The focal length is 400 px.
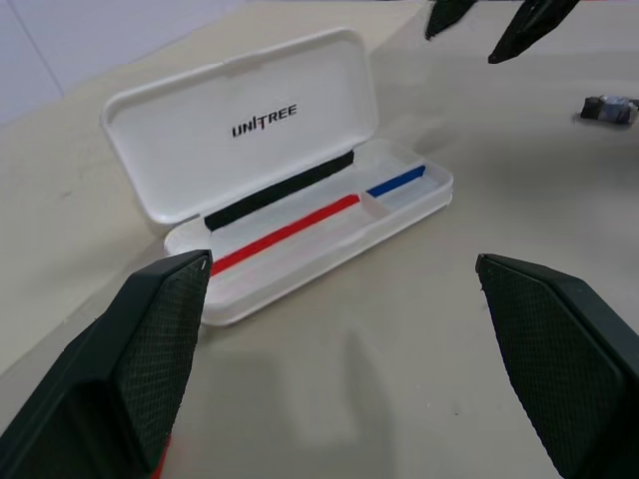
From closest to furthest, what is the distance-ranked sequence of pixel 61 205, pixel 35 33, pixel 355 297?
pixel 355 297
pixel 61 205
pixel 35 33

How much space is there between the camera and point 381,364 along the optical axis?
0.625ft

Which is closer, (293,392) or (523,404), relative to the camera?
(523,404)

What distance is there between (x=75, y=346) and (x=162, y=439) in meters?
0.02

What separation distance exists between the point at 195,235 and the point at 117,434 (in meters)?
0.21

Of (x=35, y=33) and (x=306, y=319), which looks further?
(x=35, y=33)

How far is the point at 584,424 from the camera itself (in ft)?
0.21

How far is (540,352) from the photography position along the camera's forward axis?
0.08 meters

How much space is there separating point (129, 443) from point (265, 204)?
0.747ft

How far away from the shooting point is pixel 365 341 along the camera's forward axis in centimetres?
20.1

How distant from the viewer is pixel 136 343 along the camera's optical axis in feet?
0.20

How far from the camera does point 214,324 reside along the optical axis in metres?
0.22

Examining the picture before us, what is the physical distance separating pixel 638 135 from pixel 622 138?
1.4 centimetres

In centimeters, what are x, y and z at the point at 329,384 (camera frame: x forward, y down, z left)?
(18.6, 6.8, -0.5)

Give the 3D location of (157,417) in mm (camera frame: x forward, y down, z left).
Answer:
(69, 31, 29)

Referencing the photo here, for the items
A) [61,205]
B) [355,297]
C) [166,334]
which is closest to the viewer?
[166,334]

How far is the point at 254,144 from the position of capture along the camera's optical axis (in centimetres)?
26.4

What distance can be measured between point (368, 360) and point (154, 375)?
5.51 inches

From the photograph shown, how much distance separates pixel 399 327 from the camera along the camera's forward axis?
0.670ft

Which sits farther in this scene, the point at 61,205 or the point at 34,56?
the point at 34,56

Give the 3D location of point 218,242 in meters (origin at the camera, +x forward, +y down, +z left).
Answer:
(0.262, 0.001, 0.067)

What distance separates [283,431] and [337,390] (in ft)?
0.10

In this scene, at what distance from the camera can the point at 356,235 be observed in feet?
0.79
